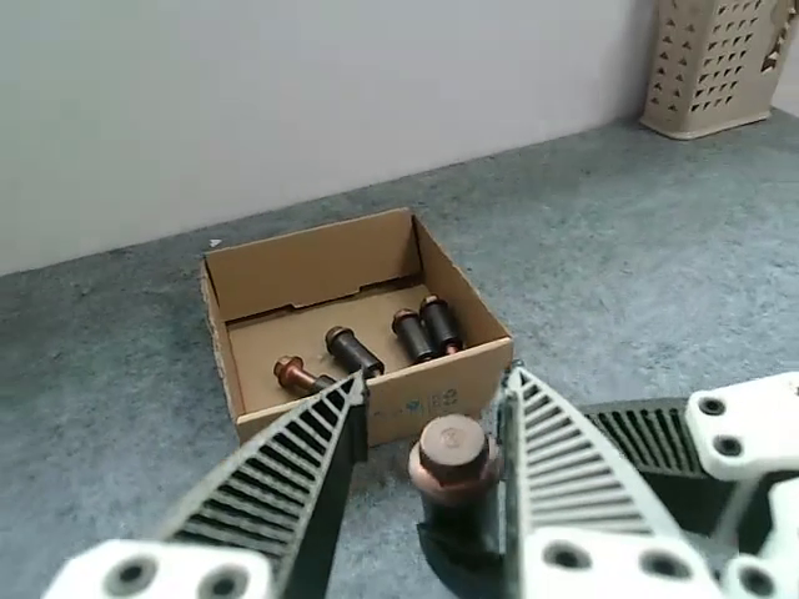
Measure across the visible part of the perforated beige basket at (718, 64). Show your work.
Physical span ≈ 15.7 cm
Edge pixels: (649, 69), (783, 69)
Span in pixels = 783 - 649 = 134 px
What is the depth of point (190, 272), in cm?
45.3
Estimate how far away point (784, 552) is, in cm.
9.8
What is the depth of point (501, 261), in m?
0.45
